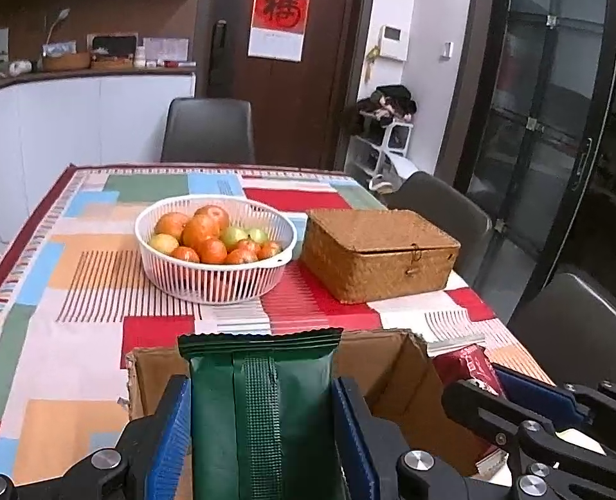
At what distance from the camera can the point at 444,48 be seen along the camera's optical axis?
6.202ft

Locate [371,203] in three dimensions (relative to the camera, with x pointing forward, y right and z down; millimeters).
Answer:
(1086, 178, -130)

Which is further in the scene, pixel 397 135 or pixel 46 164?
pixel 397 135

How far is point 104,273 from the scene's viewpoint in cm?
57.3

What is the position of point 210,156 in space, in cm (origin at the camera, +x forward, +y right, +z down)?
(161.3, -40.4, -40.2)

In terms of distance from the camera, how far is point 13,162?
1456 millimetres

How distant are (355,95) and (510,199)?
115.0 centimetres

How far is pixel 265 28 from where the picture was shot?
6.965 ft

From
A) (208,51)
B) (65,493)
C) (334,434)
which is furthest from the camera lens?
(208,51)

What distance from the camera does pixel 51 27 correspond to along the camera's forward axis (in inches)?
60.50

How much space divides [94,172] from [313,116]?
176.4 centimetres

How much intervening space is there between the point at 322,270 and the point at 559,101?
1421 millimetres

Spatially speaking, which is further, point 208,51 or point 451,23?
point 208,51

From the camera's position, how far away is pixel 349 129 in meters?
2.41

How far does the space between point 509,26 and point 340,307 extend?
1.80 m

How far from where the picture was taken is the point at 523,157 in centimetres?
158.7

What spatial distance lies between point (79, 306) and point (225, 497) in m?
0.49

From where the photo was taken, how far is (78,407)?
34.7cm

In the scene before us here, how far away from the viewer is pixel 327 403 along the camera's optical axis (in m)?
0.11

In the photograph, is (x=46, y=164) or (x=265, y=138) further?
(x=265, y=138)

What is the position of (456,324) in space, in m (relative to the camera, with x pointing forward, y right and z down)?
(0.624, 0.251, 0.119)

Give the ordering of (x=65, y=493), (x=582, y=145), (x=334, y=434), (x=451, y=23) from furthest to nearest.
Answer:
(x=451, y=23), (x=582, y=145), (x=334, y=434), (x=65, y=493)

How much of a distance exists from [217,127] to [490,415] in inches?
65.71
